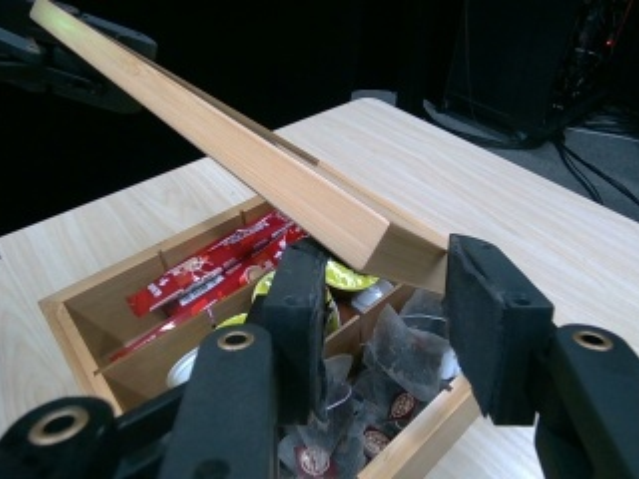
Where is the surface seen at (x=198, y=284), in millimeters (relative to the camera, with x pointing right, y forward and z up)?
(-82, 303, -31)

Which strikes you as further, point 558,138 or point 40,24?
point 558,138

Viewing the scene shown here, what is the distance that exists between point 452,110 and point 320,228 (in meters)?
1.944

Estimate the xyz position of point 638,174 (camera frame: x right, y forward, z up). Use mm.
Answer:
(1230, 1584, 251)

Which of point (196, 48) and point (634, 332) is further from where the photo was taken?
point (196, 48)

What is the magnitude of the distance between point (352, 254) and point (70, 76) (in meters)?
0.197

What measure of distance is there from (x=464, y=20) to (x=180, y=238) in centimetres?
166.7

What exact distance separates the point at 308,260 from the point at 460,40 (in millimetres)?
1856

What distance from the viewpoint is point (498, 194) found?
484 millimetres

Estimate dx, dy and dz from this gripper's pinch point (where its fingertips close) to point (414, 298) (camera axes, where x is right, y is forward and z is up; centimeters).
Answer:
(4.7, 17.3, -3.3)

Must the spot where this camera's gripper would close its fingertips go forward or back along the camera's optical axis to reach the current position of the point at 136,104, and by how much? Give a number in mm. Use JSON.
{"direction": "forward", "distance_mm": 119}

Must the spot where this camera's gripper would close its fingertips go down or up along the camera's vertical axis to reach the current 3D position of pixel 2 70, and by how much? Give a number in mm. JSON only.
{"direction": "up", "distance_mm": 81}

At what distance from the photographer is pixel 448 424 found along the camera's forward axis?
9.09 inches

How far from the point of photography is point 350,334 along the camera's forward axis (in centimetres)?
27.3

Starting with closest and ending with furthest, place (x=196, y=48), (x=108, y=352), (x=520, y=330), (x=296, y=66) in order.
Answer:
(x=520, y=330) → (x=108, y=352) → (x=196, y=48) → (x=296, y=66)

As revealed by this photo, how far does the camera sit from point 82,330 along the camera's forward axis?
29.3 centimetres

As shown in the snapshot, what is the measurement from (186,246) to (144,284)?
4.0 centimetres

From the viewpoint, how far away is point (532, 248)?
41.6 centimetres

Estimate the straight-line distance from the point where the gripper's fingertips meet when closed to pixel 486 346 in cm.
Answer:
4.0

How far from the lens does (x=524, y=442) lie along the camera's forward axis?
0.281 m

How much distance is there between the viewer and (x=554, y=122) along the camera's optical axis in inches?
65.82

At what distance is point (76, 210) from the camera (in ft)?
1.588

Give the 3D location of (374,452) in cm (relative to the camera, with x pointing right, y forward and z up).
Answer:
(3.0, 23.5, -11.6)

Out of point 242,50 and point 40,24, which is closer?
point 40,24

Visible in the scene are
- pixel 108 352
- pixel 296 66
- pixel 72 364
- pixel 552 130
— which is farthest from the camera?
pixel 552 130

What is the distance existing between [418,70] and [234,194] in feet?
4.399

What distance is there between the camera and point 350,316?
310 millimetres
